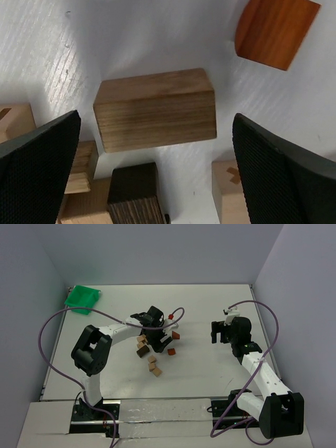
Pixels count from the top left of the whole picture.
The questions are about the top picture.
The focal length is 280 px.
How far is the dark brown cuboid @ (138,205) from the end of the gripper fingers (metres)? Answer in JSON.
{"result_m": 0.055}

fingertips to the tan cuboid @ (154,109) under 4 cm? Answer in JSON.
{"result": true}

